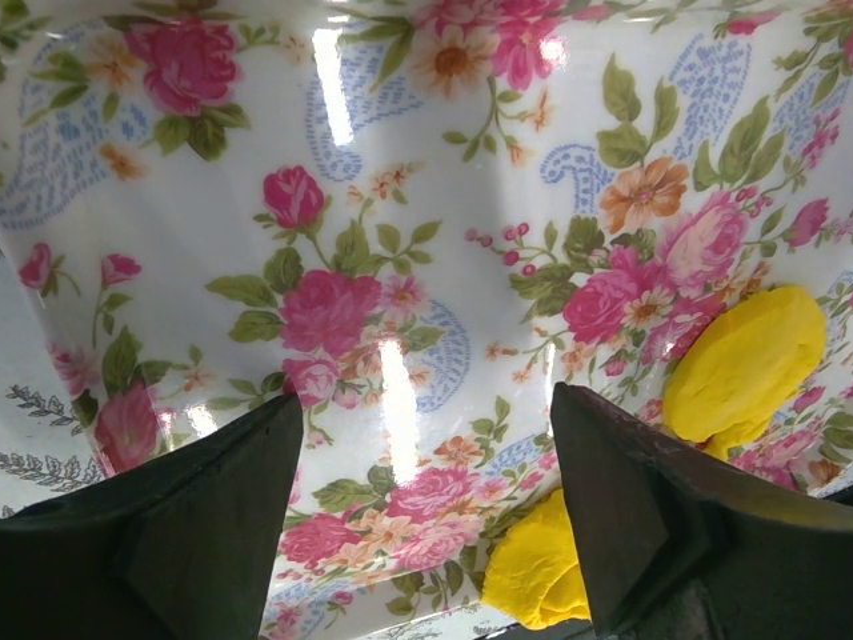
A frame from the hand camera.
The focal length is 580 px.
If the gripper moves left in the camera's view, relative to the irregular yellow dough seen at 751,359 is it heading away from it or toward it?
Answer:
Away from it.
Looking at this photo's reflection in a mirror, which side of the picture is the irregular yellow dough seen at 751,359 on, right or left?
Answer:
Left.
